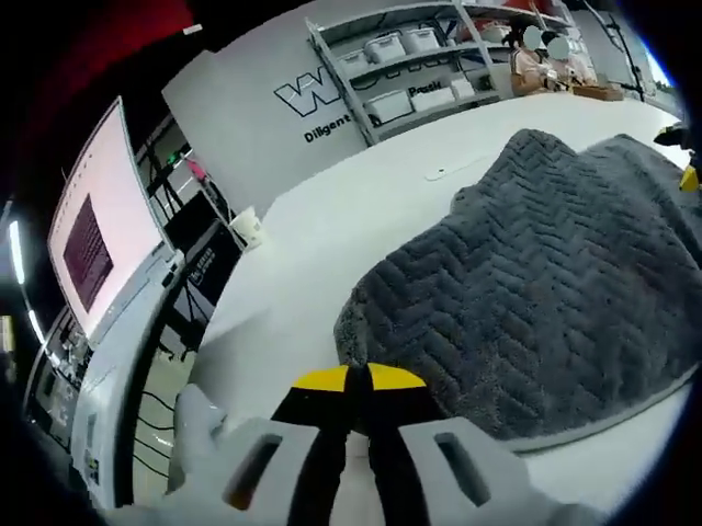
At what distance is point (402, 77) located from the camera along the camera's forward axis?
195.8 centimetres

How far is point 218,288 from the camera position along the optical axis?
1.860 meters

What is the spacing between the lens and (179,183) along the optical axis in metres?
2.612

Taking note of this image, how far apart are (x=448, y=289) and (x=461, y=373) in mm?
57

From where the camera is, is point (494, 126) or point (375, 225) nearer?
point (375, 225)

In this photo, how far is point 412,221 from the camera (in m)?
0.284

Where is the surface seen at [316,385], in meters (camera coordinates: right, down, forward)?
(-0.016, 0.051, 0.087)

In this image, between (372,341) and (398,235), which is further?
(398,235)

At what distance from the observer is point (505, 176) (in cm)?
20.0

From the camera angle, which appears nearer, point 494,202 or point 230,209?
point 494,202

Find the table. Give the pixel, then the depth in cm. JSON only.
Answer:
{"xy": [329, 241], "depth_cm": 35.1}

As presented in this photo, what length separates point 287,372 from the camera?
0.191m

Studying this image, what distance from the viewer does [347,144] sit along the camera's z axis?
7.665 ft

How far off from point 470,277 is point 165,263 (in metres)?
0.275

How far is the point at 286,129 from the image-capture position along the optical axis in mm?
2146

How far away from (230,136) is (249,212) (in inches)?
88.00

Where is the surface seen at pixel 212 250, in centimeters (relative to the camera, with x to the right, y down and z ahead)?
(-143.9, -12.8, 201.6)

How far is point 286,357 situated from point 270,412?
5.9cm
